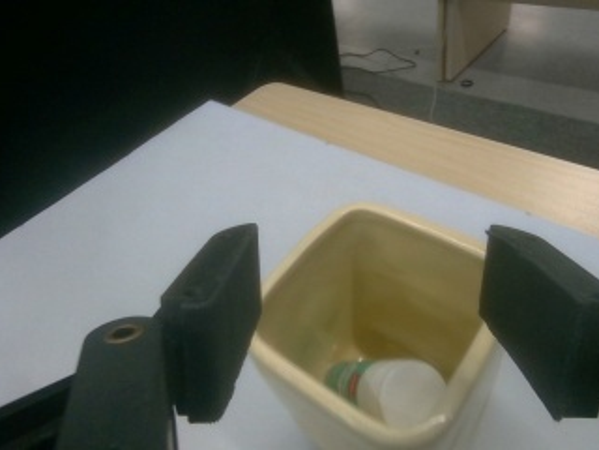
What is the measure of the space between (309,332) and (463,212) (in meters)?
0.177

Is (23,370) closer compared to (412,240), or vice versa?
(412,240)

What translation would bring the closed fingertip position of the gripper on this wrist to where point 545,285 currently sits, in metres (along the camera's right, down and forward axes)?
(0.028, 0.003, -0.039)

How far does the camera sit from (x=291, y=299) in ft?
0.572

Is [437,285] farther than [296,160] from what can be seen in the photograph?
No

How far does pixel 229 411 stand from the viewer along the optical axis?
0.246 m

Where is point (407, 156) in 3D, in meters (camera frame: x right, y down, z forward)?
(0.107, -0.068, 0.395)

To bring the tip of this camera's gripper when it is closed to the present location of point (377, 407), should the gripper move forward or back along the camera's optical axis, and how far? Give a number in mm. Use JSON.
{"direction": "forward", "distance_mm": 23}

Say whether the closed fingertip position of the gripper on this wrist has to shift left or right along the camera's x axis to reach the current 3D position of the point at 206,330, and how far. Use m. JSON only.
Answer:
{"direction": "left", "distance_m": 0.034}

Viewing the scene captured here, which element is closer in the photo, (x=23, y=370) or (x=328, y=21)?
(x=23, y=370)

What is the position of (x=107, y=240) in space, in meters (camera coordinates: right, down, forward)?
(-0.171, 0.014, 0.379)

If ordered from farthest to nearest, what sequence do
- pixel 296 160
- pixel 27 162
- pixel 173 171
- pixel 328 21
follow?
1. pixel 328 21
2. pixel 27 162
3. pixel 173 171
4. pixel 296 160

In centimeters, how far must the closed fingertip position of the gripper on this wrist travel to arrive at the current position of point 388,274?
9.3

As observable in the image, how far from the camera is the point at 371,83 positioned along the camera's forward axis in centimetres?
175.7

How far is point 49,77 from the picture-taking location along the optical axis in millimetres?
761

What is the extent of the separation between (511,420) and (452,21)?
157.8cm

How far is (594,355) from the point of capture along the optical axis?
0.065 m

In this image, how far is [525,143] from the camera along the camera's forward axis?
4.243 ft

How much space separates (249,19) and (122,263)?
3.277 feet

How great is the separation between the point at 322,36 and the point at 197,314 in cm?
139.3

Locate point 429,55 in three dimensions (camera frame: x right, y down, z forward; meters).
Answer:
(0.594, -0.772, 1.805)

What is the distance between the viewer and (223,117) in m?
0.487

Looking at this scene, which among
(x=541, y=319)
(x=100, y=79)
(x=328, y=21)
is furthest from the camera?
(x=328, y=21)

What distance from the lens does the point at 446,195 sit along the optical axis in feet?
1.065

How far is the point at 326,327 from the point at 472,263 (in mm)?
85

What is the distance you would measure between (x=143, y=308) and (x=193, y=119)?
265 mm

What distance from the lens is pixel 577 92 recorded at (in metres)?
1.406
